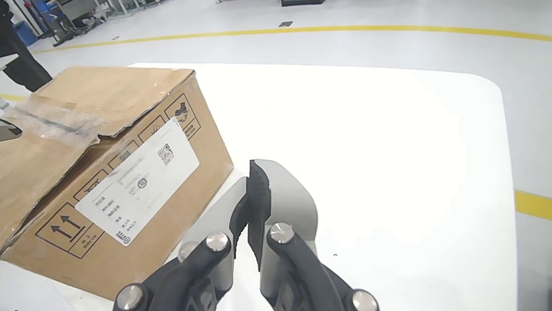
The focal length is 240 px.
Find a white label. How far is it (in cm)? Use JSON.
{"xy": [134, 192], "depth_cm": 23.6}
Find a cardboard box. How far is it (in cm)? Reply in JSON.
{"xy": [145, 127], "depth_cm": 22.9}
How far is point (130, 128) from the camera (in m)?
0.22
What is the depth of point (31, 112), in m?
0.29
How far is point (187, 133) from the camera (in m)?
0.28
